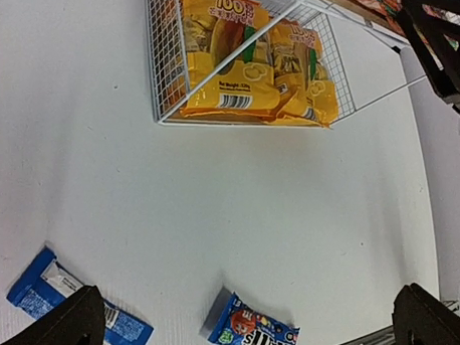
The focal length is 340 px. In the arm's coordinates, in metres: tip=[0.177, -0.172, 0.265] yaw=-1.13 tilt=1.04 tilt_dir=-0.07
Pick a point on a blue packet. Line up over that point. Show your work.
Blue packet: at (243, 330)
Going straight down, the gripper lands at: (75, 274)
Offset right in the picture ≈ 0.185 m
Offset up in the picture ≈ -0.055 m
Picture right, in the arm's axes = (cos(yaw), sin(yaw)) = (cos(-1.13), sin(-1.13)) = (0.427, -0.904)
Picture up, in the arm's axes = (-sin(yaw), cos(yaw)) = (0.904, 0.427)
Move = offset right * picture right + offset up * picture up = 0.185 * (0.427, -0.904) + (-0.055) * (0.904, 0.427) = (0.029, -0.191) m
New position = tip + move = (0.177, -0.172) + (0.029, -0.191) = (0.206, -0.363) m
Length of the move = sqrt(0.029^2 + (-0.191)^2) = 0.193 m
Lined up already (within 0.02 m)? 0.193 >= 0.02, so no
